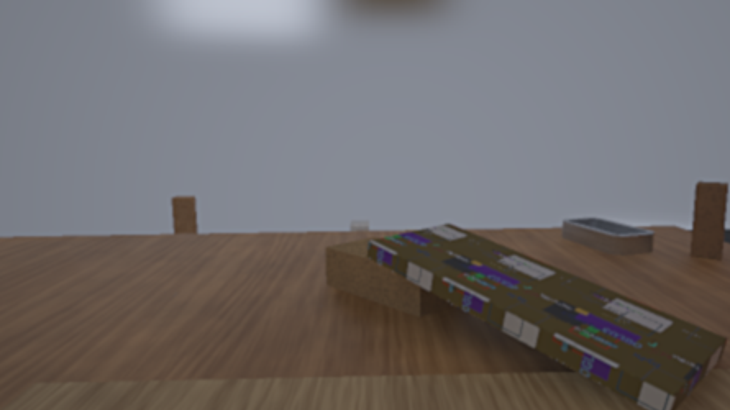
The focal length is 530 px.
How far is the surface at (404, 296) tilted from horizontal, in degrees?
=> 90°
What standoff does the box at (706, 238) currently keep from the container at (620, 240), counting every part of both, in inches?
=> 1.1 inches
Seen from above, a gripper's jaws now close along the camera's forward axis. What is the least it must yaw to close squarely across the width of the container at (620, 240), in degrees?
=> 75°
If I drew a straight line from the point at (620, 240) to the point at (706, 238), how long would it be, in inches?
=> 2.5 inches
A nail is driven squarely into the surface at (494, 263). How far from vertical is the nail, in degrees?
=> 11°
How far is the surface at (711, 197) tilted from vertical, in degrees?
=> 0°
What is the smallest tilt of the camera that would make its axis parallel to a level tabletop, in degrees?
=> 9°
